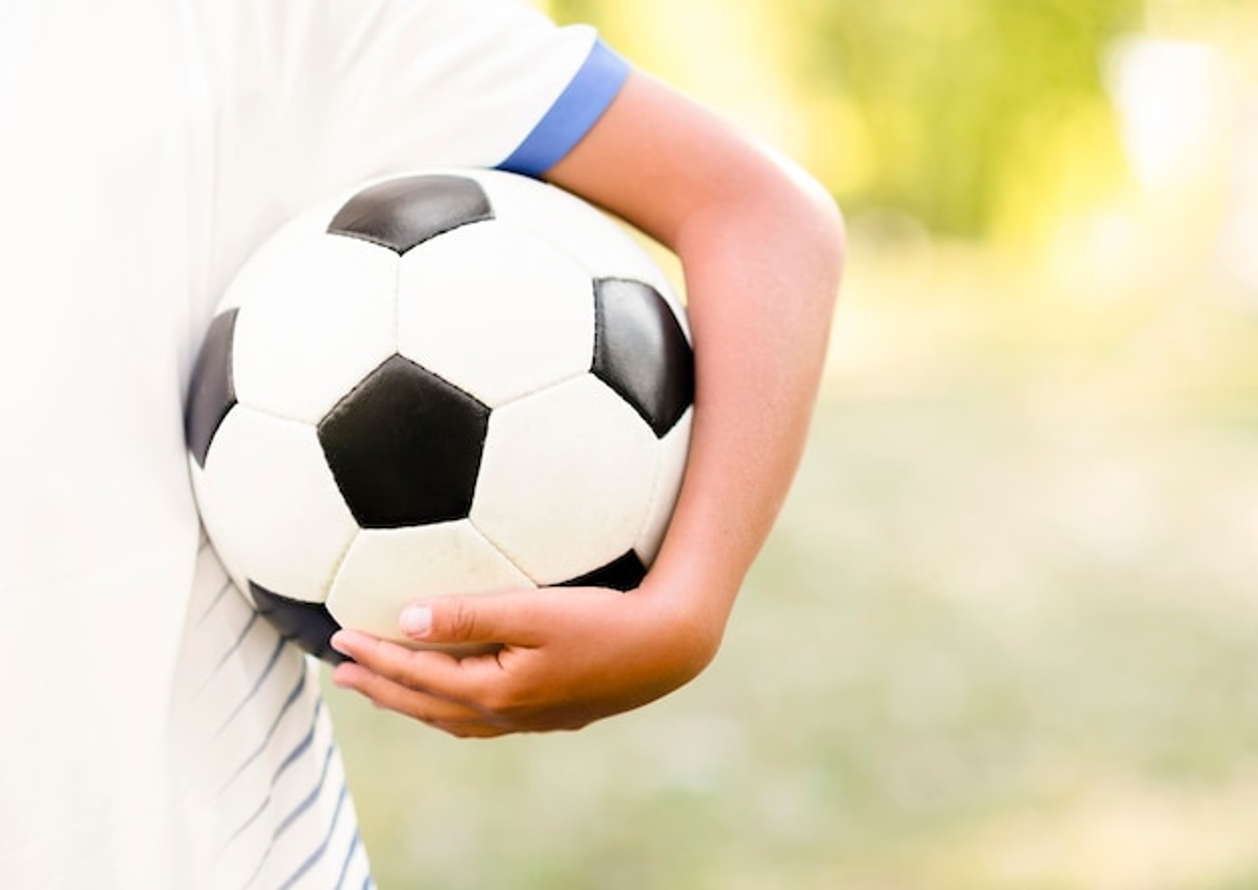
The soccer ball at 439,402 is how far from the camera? 0.994 meters.
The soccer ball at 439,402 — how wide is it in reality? 0.210 meters.
